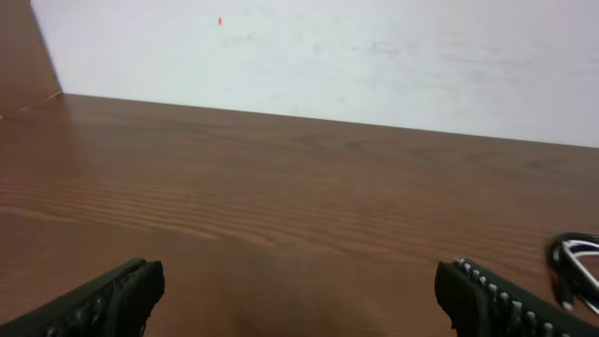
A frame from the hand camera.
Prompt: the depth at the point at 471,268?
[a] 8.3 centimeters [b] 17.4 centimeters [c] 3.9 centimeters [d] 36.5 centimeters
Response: [a] 8.3 centimeters

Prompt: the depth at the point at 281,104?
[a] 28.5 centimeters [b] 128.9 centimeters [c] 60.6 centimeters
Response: [c] 60.6 centimeters

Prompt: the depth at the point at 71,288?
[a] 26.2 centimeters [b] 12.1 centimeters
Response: [a] 26.2 centimeters

